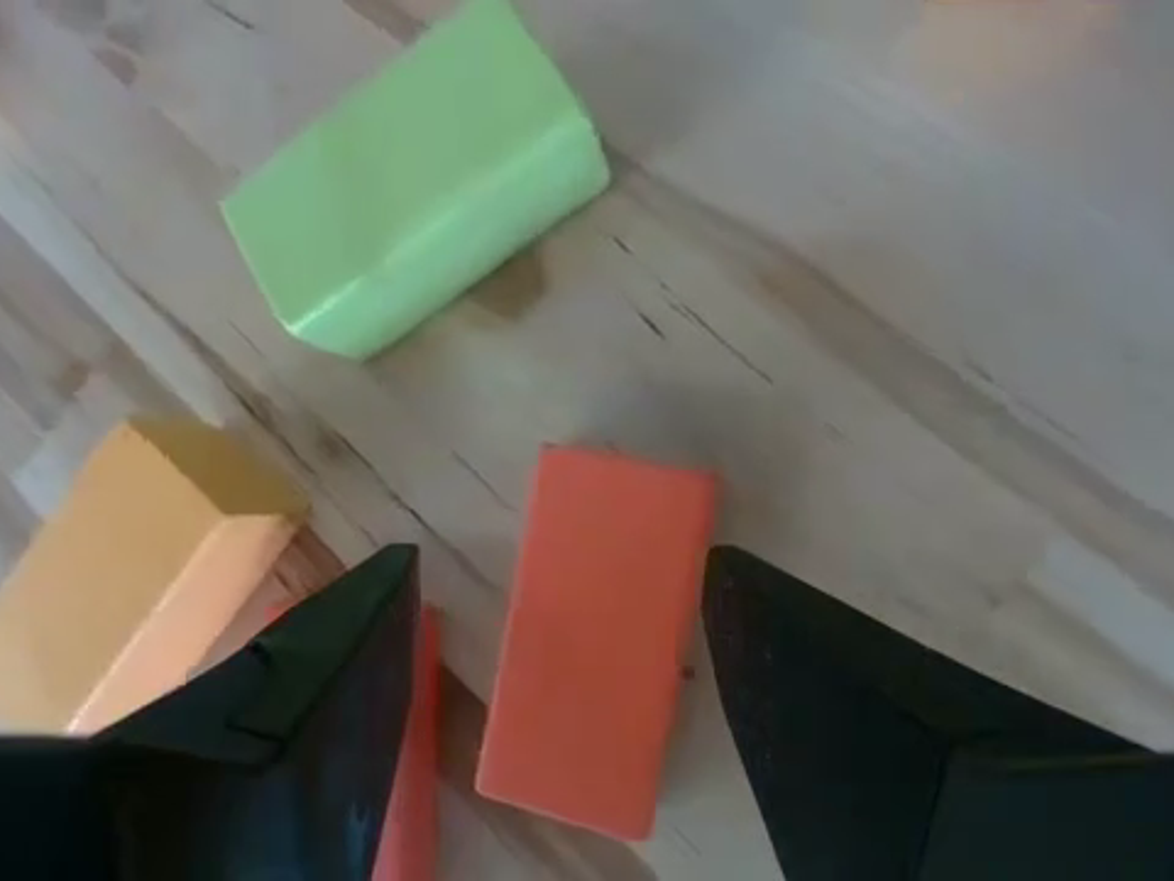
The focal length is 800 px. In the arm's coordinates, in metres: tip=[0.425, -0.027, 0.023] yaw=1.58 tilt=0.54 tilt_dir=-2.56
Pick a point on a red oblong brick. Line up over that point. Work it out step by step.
Red oblong brick: at (600, 625)
Where the gripper would land: (602, 578)
Offset right in the image: about 0.000 m
Offset up in the image: about -0.007 m
Image right, in the arm's axes = (cos(yaw), sin(yaw)) = (cos(1.58), sin(1.58)) = (-0.009, 1.000)
Image up, in the arm's axes = (-sin(yaw), cos(yaw)) = (-1.000, -0.009)
Move = offset right * image right + offset up * image up = 0.000 * (-0.009, 1.000) + (-0.007) * (-1.000, -0.009) = (0.007, 0.000) m
Goal = tip + move = (0.425, -0.027) + (0.007, 0.000) = (0.432, -0.027) m
Distance to move = sqrt(0.007^2 + 0.000^2) = 0.007 m
Already lined up (within 0.02 m)? 0.007 < 0.02, so yes
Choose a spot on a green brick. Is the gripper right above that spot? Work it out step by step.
Green brick: at (417, 184)
Where the gripper would land: (602, 578)
Offset right in the image: about -0.025 m
Offset up in the image: about 0.062 m
Image right, in the arm's axes = (cos(yaw), sin(yaw)) = (cos(1.58), sin(1.58)) = (-0.009, 1.000)
Image up, in the arm's axes = (-sin(yaw), cos(yaw)) = (-1.000, -0.009)
Move = offset right * image right + offset up * image up = -0.025 * (-0.009, 1.000) + 0.062 * (-1.000, -0.009) = (-0.062, -0.026) m
Goal = tip + move = (0.425, -0.027) + (-0.062, -0.026) = (0.363, -0.053) m
Distance to move = sqrt((-0.062)^2 + (-0.026)^2) = 0.067 m
Lined up (within 0.02 m)? 0.067 >= 0.02, so no
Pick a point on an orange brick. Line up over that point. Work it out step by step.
Orange brick: at (133, 576)
Where the gripper would land: (602, 578)
Offset right in the image: about -0.080 m
Offset up in the image: about 0.000 m
Image right, in the arm's axes = (cos(yaw), sin(yaw)) = (cos(1.58), sin(1.58)) = (-0.009, 1.000)
Image up, in the arm's axes = (-sin(yaw), cos(yaw)) = (-1.000, -0.009)
Move = offset right * image right + offset up * image up = -0.080 * (-0.009, 1.000) + 0.000 * (-1.000, -0.009) = (0.001, -0.080) m
Goal = tip + move = (0.425, -0.027) + (0.001, -0.080) = (0.426, -0.107) m
Distance to move = sqrt(0.001^2 + (-0.080)^2) = 0.080 m
Already lined up (within 0.02 m)? 0.080 >= 0.02, so no
